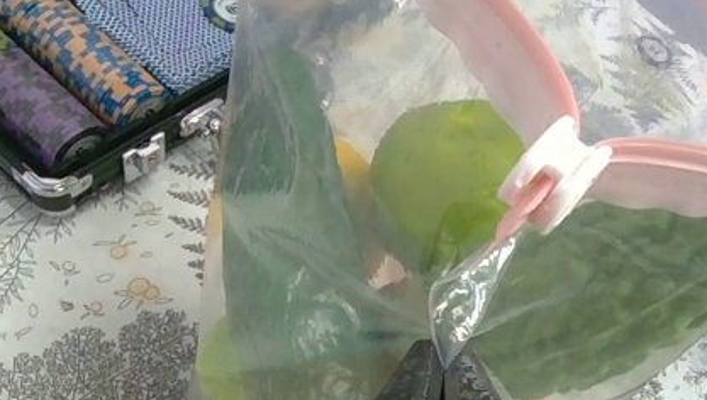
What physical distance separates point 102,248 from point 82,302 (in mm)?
35

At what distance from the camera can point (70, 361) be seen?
0.386 meters

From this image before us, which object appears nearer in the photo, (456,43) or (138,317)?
(456,43)

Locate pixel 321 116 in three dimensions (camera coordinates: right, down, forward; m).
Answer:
(-0.007, -0.018, 0.168)

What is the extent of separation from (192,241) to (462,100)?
0.329 meters

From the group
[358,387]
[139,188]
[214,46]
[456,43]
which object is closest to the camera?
[456,43]

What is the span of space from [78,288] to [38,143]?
3.11 inches

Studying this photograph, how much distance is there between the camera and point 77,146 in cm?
41.5

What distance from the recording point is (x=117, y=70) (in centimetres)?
43.9

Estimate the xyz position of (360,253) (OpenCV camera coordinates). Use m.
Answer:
(0.002, 0.012, 0.159)

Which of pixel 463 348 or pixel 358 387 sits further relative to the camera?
pixel 358 387

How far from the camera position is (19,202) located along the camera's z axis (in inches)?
16.94

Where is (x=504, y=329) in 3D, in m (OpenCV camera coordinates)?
(0.028, 0.024, 0.130)

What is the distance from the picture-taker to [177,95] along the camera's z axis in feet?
1.522

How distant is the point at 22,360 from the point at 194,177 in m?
0.144

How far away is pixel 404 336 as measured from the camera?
5.71 inches

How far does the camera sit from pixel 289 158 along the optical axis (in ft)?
0.581

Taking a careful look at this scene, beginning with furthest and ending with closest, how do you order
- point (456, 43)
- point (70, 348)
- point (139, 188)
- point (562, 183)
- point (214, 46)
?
point (214, 46)
point (139, 188)
point (70, 348)
point (456, 43)
point (562, 183)

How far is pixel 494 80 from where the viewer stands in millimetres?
125

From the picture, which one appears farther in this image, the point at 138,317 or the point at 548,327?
the point at 138,317

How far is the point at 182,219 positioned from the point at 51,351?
0.104m

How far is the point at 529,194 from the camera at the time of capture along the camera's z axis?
10.7 cm

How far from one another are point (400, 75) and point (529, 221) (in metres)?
0.050
